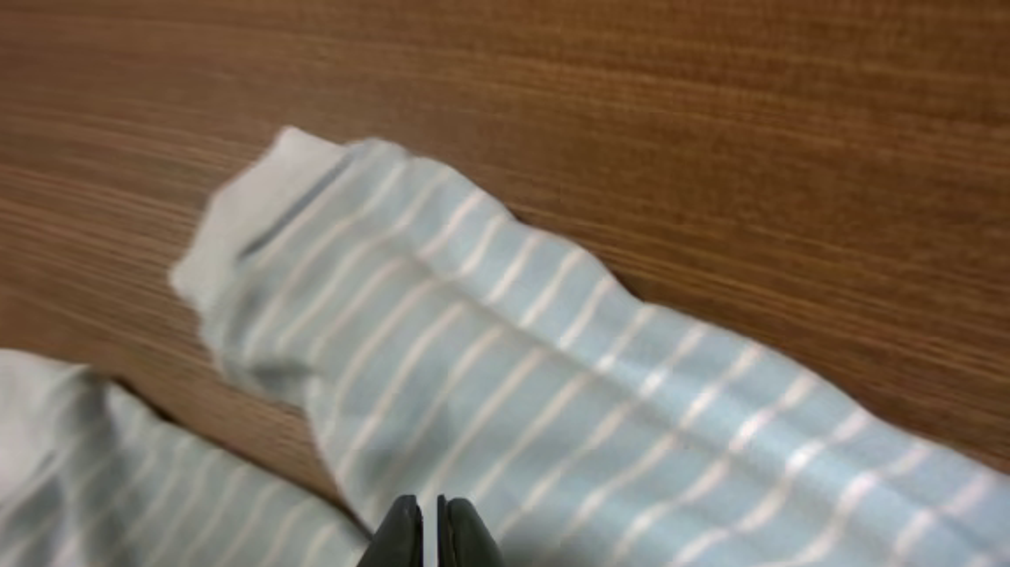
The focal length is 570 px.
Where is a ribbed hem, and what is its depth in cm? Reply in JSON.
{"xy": [250, 202], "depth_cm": 16.3}
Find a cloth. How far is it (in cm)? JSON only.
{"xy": [703, 501], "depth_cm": 11.3}
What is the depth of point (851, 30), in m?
0.129
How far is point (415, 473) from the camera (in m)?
0.133
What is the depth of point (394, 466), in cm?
13.4
